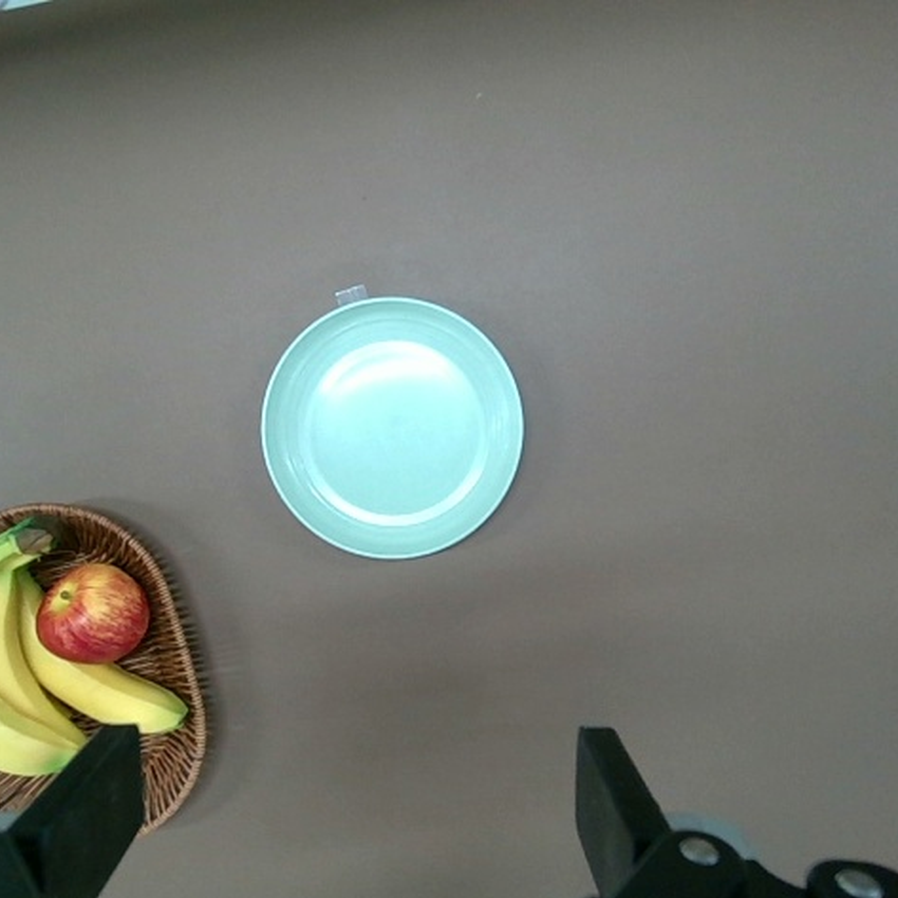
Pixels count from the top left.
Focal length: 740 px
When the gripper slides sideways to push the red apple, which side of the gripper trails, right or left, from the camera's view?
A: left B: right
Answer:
B
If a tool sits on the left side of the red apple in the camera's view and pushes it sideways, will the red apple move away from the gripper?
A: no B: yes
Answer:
A
